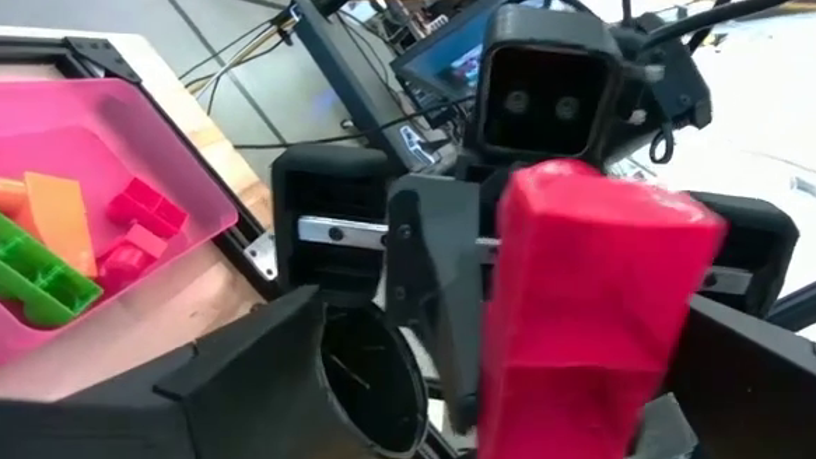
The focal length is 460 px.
Q1. Would it be correct to say the green block @ x=38, y=280 sits farther from the lens than the red block @ x=609, y=241?
A1. yes

Q2. Turn the picture a quarter turn clockwise: would the red block @ x=609, y=241 be below or above the green block @ x=38, y=280?
A2. below

Q3. Which edge of the image, left or right, should be trimmed inward to remove the red block @ x=609, y=241 while keeping the green block @ x=38, y=280?
A3. right

Q4. First claim: the green block @ x=38, y=280 is closer to the camera than the red block @ x=609, y=241. Second claim: the red block @ x=609, y=241 is closer to the camera than the green block @ x=38, y=280. Which should be accepted, the first claim or the second claim?
A4. the second claim

